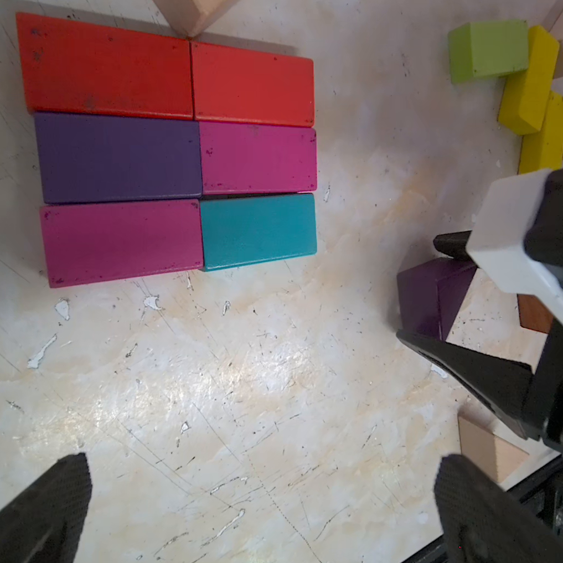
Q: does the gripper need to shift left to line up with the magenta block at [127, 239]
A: Yes
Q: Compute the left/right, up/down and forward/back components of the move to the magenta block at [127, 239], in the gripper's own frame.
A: Left by 5.2 centimeters, up by 3.1 centimeters, forward by 7.5 centimeters
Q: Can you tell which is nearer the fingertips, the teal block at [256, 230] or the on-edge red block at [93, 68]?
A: The teal block
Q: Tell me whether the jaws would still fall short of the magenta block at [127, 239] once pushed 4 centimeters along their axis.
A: Yes
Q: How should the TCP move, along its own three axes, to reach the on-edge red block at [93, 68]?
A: Left by 6.0 centimeters, up by 8.8 centimeters, forward by 9.0 centimeters
